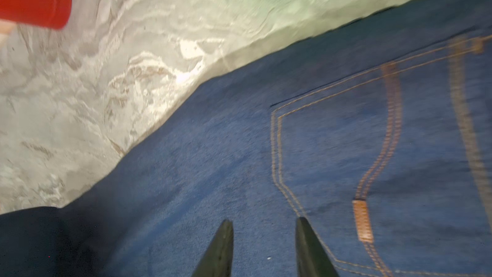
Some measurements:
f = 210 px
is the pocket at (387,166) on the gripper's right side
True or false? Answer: true
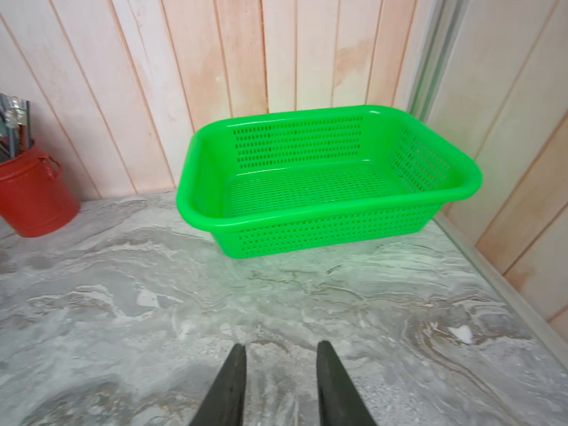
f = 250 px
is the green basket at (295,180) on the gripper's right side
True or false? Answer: true
